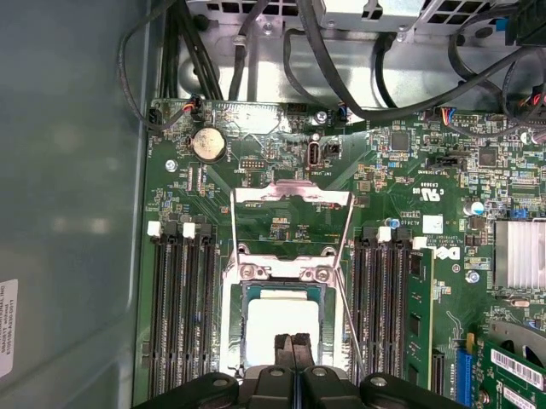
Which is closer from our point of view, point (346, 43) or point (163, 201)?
point (163, 201)

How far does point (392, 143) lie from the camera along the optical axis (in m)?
0.221

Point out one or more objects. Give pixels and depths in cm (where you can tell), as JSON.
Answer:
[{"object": "square socket", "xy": [281, 271], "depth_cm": 21.1}, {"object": "bright steel load plate", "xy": [293, 195]}, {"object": "cpu", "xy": [276, 328]}, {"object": "green motherboard", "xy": [409, 170], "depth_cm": 22.0}]

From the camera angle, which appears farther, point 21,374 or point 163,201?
point 163,201

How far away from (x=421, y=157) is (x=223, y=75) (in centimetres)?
14.5

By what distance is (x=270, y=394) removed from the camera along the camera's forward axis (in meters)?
0.091

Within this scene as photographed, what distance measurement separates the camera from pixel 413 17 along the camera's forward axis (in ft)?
0.461

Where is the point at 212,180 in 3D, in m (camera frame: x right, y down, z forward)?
(-0.038, -0.019, 0.217)

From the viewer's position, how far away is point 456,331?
21.6 cm

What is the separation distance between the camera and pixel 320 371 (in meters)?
0.109

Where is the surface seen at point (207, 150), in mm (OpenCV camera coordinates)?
(-40, -37, 212)

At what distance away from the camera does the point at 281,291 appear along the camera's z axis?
8.18 inches

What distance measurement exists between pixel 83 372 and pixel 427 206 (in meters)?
0.214

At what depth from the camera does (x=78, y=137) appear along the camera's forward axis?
142 millimetres

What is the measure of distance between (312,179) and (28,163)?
0.151 meters

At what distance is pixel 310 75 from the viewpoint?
23.6 centimetres

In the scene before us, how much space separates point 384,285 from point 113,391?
6.75 inches
